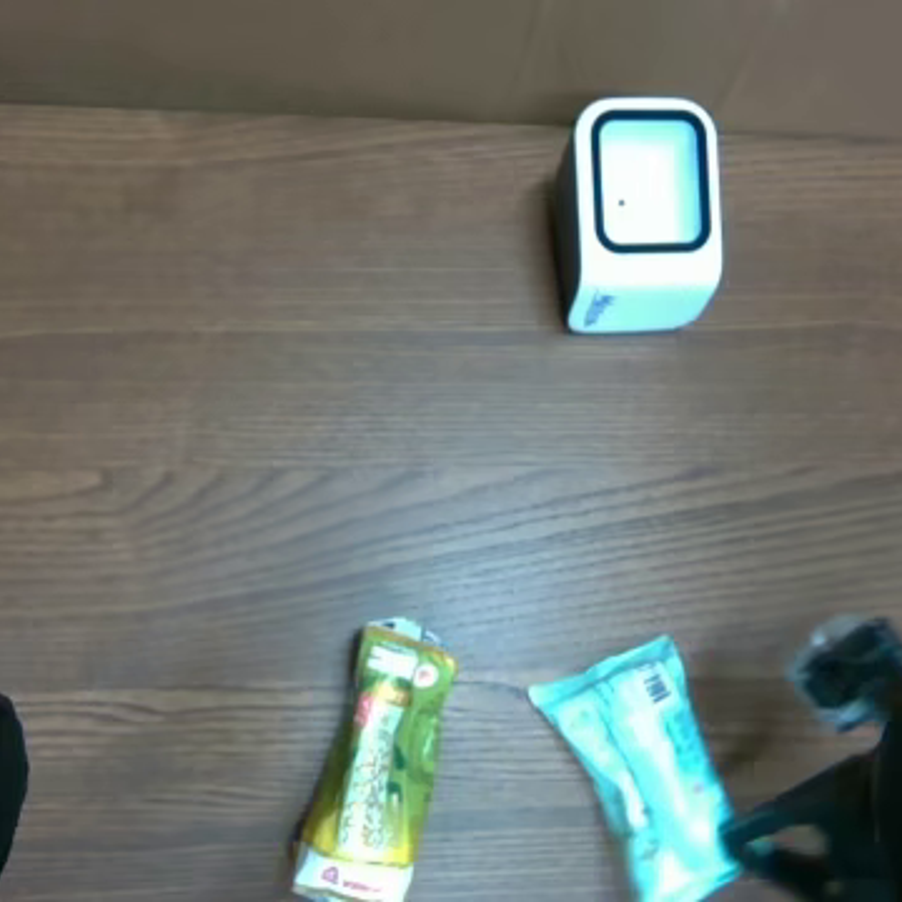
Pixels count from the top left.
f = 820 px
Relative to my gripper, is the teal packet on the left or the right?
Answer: right
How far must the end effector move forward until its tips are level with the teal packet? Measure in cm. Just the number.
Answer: 26.4
